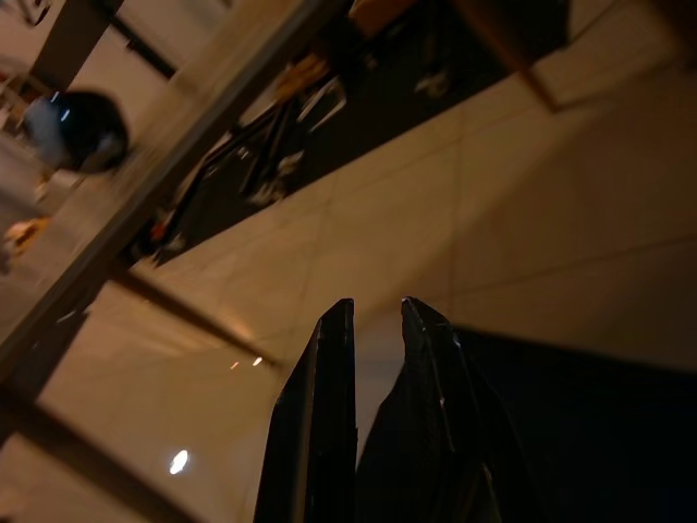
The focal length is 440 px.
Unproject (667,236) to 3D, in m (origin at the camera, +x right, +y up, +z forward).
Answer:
(0.615, 0.047, 0.824)

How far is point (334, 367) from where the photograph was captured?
8.1cm

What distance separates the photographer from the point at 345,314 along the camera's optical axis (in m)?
0.10

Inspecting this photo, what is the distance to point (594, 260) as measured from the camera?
869 millimetres

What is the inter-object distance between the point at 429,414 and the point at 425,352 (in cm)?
1.4

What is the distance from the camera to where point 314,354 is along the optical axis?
8.4 centimetres

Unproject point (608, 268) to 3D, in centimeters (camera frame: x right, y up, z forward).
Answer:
(51.3, -1.4, 84.5)

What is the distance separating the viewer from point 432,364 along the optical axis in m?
0.08

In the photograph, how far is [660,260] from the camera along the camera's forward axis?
0.81m

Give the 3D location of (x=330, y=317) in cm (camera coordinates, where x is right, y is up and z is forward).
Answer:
(-0.4, -1.2, 9.7)

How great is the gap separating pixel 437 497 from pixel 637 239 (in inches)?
37.96

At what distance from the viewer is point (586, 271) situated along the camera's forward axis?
2.833 ft

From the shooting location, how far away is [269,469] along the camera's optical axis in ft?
0.23

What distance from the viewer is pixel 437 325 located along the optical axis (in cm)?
9.4
